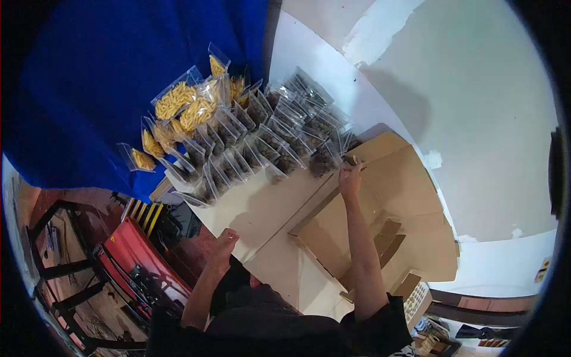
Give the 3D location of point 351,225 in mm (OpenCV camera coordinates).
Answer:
(169, 130, 427)

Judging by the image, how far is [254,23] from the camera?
0.454m

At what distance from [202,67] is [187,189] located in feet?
1.476

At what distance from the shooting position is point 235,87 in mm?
697

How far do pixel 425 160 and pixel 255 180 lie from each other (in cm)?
57.2

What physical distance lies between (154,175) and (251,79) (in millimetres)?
611

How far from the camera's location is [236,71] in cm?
65.9

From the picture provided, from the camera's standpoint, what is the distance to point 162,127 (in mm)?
573

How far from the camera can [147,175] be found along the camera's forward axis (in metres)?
0.679

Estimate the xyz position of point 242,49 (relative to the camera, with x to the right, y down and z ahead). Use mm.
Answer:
(-158, -465, 562)

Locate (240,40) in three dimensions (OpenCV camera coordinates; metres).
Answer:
(-0.158, -0.478, 0.519)

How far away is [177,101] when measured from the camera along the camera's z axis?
539 millimetres

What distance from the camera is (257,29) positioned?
1.563ft

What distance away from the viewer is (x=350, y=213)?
0.448m

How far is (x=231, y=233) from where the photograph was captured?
1.724 feet
